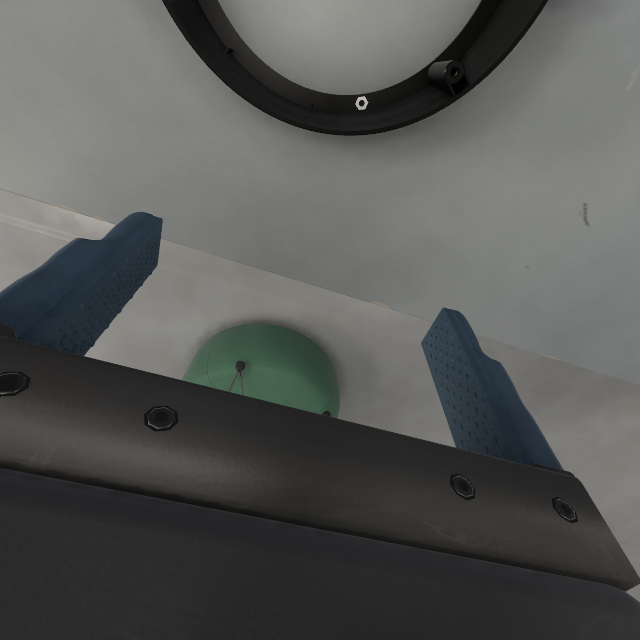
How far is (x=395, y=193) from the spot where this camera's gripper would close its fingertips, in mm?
191

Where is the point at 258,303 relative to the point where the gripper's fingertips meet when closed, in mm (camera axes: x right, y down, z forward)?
(-189, -39, 1075)

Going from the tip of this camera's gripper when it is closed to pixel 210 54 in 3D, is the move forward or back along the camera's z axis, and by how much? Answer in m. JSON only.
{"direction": "forward", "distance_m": 0.073}

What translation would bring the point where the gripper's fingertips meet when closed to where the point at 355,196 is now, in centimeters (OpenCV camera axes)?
(3.5, -8.6, 15.8)

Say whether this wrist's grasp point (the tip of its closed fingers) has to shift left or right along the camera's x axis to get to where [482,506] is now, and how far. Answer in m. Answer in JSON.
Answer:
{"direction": "right", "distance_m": 0.033}

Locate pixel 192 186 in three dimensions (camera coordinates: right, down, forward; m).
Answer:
(-0.101, -0.106, 0.306)

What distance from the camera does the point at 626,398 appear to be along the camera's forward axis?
144.1 centimetres

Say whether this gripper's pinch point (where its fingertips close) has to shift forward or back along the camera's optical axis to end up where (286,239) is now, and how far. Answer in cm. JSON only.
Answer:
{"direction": "forward", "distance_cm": 17.7}

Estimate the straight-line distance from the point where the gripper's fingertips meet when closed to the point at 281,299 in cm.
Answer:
107.4

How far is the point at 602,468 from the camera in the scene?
1659mm

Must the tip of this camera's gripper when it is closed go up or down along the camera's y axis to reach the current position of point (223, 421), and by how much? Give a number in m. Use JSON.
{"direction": "down", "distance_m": 0.029}

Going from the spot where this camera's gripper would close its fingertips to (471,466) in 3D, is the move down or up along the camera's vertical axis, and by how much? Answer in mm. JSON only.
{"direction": "down", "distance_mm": 40}

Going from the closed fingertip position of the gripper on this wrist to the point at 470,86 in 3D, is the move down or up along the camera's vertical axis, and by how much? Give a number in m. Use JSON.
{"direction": "up", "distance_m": 0.123}

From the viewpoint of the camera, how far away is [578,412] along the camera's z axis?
4.857 ft

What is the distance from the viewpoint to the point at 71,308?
8.8 cm

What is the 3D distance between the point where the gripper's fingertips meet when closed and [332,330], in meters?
1.131

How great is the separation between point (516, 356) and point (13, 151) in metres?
1.411

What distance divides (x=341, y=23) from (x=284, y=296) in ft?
3.208

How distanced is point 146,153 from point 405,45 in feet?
0.656

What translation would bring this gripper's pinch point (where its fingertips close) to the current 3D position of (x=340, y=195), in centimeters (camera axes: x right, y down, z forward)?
(2.3, -8.7, 15.7)
